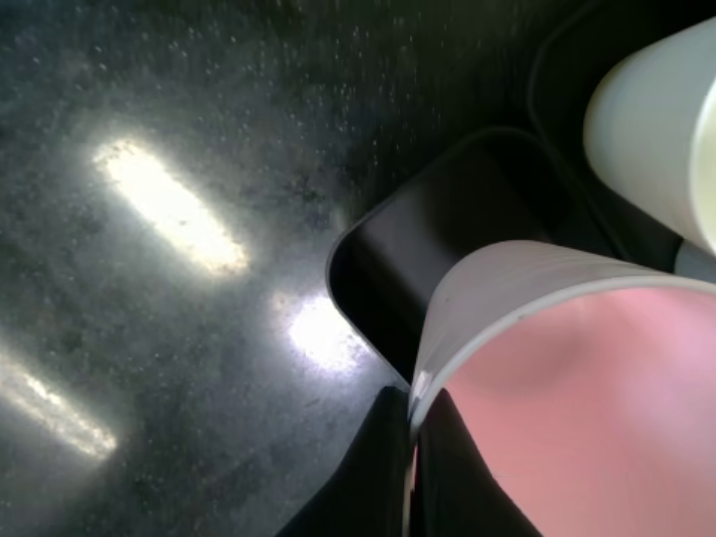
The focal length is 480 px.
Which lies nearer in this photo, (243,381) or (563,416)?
(563,416)

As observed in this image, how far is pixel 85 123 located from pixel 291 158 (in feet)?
0.26

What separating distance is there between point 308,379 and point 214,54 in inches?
5.55

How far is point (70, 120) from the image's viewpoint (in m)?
0.19

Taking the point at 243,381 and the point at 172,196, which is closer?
the point at 172,196

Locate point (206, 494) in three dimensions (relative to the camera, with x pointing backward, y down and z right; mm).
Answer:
(-240, 111, -74)

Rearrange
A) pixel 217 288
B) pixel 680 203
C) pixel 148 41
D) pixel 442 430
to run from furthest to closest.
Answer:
pixel 217 288 → pixel 148 41 → pixel 680 203 → pixel 442 430

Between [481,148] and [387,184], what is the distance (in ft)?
0.14

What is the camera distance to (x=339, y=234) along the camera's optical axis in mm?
206

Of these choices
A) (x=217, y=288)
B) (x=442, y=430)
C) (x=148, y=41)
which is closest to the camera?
(x=442, y=430)

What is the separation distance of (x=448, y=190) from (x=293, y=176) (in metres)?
0.06

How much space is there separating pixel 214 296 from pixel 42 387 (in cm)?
8.7

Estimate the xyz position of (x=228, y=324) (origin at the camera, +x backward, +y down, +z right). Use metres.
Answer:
(-0.215, 0.024, -0.056)

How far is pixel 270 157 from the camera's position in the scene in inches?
7.69

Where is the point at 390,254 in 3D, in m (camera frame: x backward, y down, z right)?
(-0.208, -0.006, 0.014)

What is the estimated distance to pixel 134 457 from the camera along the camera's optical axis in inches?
9.13

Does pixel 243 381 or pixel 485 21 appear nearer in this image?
pixel 485 21

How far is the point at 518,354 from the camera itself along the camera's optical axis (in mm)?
151

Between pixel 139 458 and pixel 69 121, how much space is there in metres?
0.15

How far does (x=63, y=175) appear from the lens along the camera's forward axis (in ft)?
0.64

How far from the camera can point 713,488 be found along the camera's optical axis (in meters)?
0.10

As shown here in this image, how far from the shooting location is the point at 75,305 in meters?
0.21

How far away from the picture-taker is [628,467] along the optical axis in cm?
11.8
